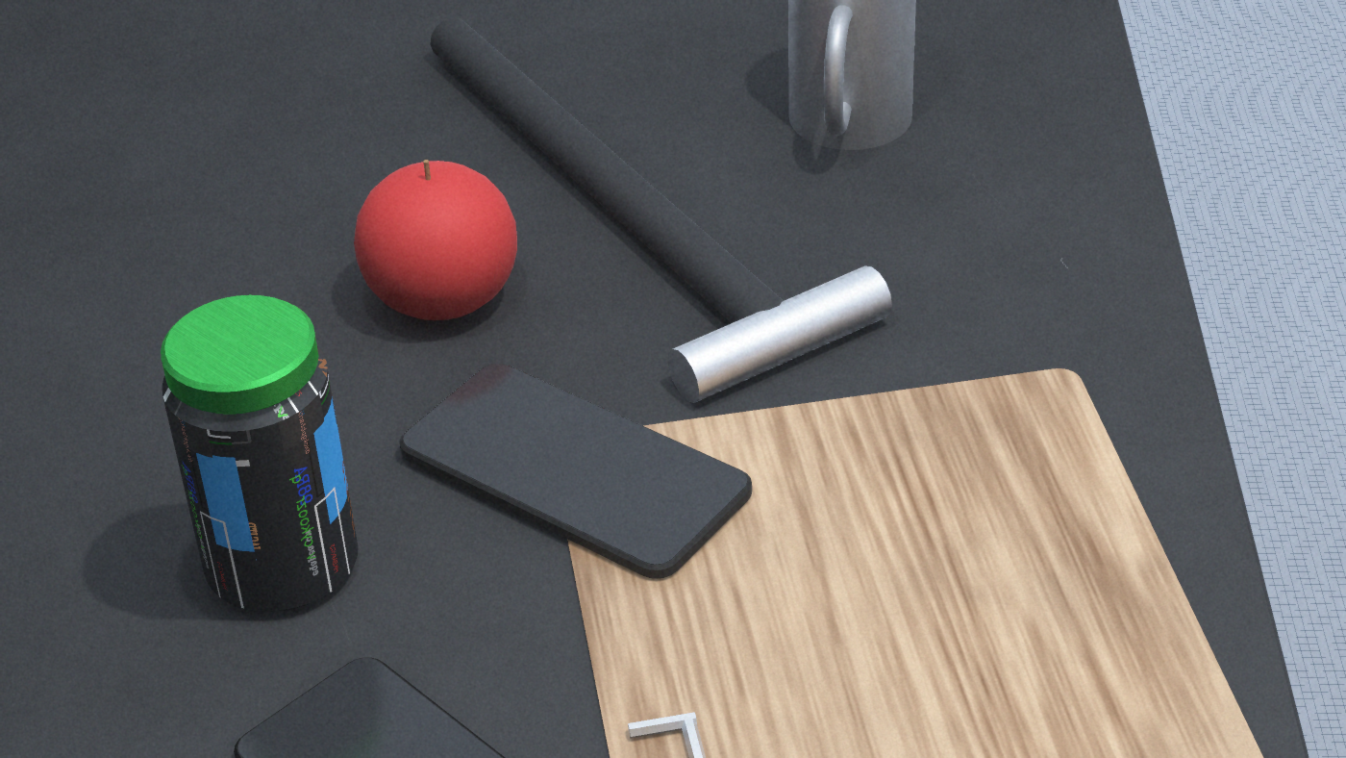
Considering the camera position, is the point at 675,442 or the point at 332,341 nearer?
the point at 675,442

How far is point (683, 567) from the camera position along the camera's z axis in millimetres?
992

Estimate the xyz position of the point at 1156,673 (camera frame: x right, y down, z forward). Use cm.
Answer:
(19.4, 11.9, 93.5)

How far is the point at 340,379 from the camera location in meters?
1.102

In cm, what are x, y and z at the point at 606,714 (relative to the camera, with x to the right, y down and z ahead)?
(-2.7, 13.4, 92.9)

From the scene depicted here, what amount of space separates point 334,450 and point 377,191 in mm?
194

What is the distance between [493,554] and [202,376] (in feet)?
0.538

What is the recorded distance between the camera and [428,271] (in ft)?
3.570

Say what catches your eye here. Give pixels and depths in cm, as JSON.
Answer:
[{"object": "mug", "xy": [851, 70], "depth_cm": 120.3}]

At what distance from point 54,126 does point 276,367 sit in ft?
1.434

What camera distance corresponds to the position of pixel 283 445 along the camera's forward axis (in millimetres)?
923

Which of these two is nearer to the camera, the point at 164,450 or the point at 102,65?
the point at 164,450

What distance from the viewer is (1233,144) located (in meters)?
2.742

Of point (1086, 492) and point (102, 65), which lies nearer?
point (1086, 492)

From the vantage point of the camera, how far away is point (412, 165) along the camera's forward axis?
1.116 m

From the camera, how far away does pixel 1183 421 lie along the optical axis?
1055 mm

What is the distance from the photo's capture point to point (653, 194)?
45.86 inches

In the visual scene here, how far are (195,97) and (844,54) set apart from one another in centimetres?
37.7
